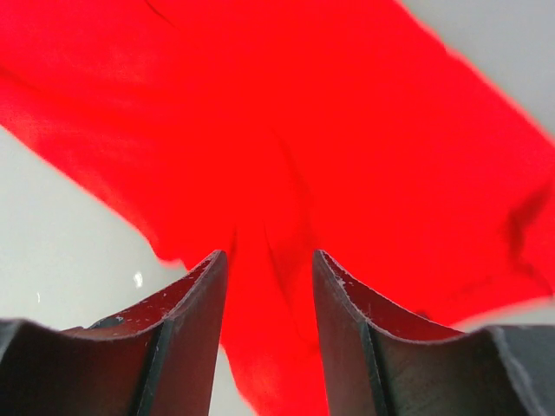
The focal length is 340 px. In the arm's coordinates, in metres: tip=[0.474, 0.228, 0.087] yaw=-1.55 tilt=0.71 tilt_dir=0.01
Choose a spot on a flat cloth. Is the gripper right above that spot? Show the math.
Flat cloth: at (347, 130)
Spot straight below the gripper: (269, 228)
Gap right in the image ~ 0.044 m
Gap up in the image ~ 0.059 m
Image right, in the arm's axes = (cos(yaw), sin(yaw)) = (cos(-1.55), sin(-1.55)) = (0.021, -1.000)
Image up, in the arm's axes = (-sin(yaw), cos(yaw)) = (1.000, 0.021)
Move = gap right * image right + gap up * image up = 0.044 * (0.021, -1.000) + 0.059 * (1.000, 0.021) = (0.060, -0.043) m
Goal = tip + move = (0.474, 0.228) + (0.060, -0.043) = (0.534, 0.185) m
Length of the move = sqrt(0.060**2 + (-0.043)**2) = 0.074 m
Lined up (within 0.02 m)? 0.074 >= 0.02, so no
